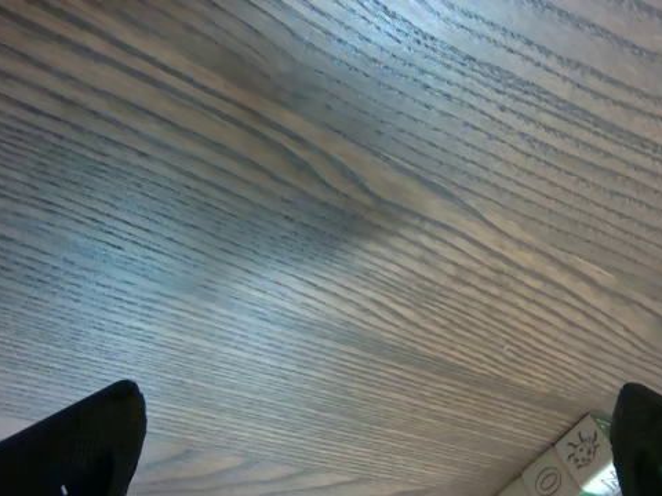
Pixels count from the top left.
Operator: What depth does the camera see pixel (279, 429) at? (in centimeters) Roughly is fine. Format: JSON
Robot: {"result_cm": 22}
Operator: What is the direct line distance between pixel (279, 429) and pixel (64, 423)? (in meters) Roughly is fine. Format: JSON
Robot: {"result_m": 0.15}
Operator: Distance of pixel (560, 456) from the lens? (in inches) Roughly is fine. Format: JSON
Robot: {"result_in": 10}
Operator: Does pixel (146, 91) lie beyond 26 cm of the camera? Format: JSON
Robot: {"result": false}
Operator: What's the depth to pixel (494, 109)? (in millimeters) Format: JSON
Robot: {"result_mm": 150}
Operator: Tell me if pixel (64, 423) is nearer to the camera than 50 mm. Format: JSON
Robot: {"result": false}
